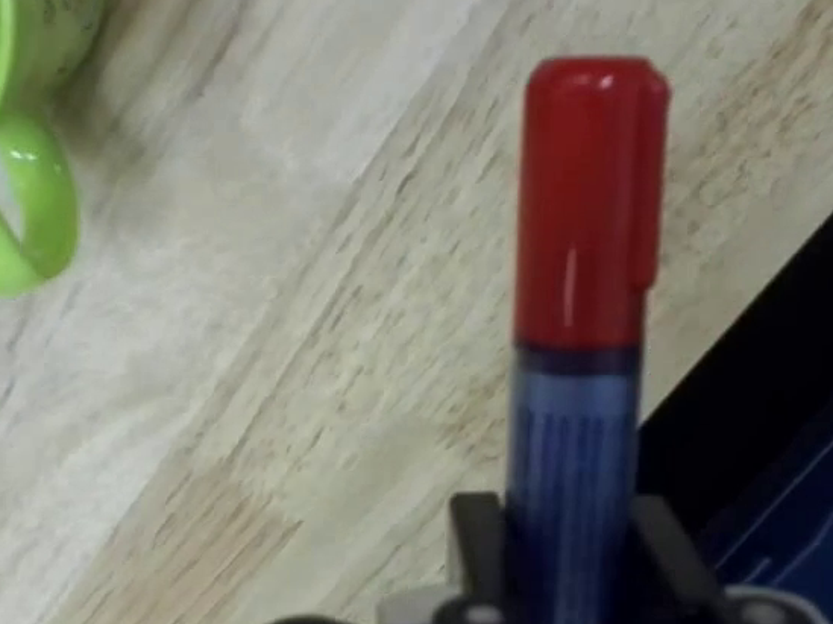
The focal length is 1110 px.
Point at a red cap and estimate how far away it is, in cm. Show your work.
Position in the image: (598, 96)
Endpoints: (580, 349), (599, 58)
Apparent size = √((599 − 580)² + (349 − 58)²) = 292 px
True size ≈ 3.7 cm
Depth = focal length × true size ÷ apparent size = 1110 × 3.7 ÷ 292 = 14.1 cm
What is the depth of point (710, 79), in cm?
31.9
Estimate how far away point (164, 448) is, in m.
0.372
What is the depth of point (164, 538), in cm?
38.8
